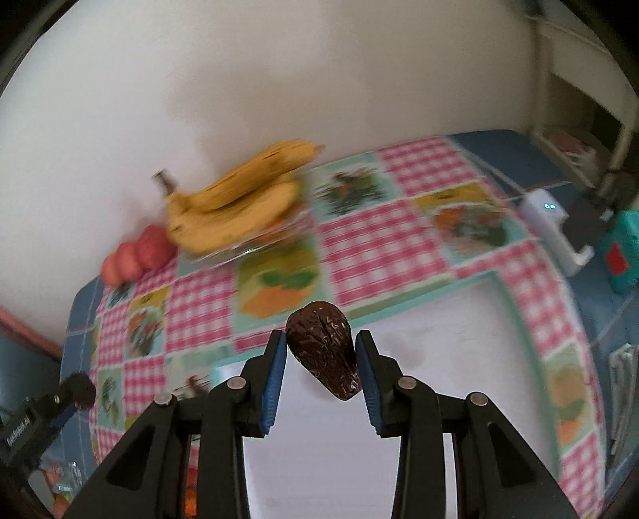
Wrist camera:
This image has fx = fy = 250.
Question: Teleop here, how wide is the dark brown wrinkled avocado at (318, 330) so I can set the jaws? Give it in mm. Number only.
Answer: 28

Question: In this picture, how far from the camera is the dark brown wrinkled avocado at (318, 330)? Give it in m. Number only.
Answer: 0.113

